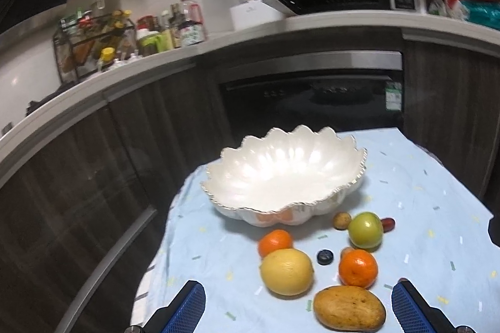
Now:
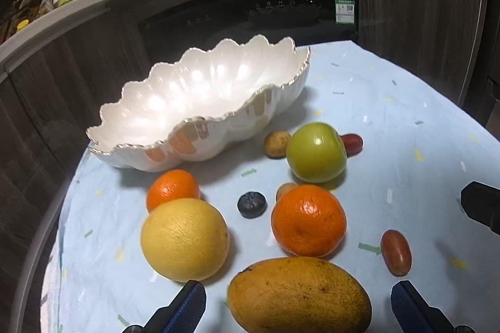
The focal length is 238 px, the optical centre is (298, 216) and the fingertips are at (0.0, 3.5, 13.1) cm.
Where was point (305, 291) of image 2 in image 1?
[354, 300]
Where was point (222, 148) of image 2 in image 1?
[308, 219]
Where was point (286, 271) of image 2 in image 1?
[346, 290]
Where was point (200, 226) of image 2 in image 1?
[302, 265]
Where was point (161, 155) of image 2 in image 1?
[269, 218]
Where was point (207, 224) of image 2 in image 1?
[306, 265]
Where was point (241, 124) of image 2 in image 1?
[322, 206]
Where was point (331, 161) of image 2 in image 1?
[373, 236]
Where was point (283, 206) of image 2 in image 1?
[346, 259]
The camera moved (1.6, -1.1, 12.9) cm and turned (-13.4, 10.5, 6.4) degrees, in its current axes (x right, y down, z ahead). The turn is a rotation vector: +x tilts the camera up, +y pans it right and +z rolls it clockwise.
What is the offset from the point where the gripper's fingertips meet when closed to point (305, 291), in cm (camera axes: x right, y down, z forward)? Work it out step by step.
In image 1: (354, 300)
Lens distortion: too large to triangulate
Depth ≈ 11.0 cm
Right of the camera = (x − centre x) × depth / focal length = (305 − 298) × 11.0 / 238 = 0.3 cm
Down from the camera = (y − centre y) × depth / focal length = (291 − 216) × 11.0 / 238 = 3.5 cm
From the fingertips = (right, down, depth) − fingertips = (0.3, 3.5, 11.0) − (0.0, 3.5, 13.1) = (0.3, 0.0, -2.1) cm
Would the fingertips close on that exact spot? yes
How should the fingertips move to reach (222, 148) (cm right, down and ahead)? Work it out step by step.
In image 1: (308, 219)
Lens distortion: too large to triangulate
Depth ≈ 19.9 cm
Right of the camera ≈ -6.8 cm
Down from the camera ≈ -6.1 cm
From the fingertips = (right, down, depth) − fingertips = (-6.8, -6.1, 19.9) − (0.0, 3.5, 13.1) = (-6.8, -9.6, 6.8) cm
Would the fingertips close on that exact spot? no
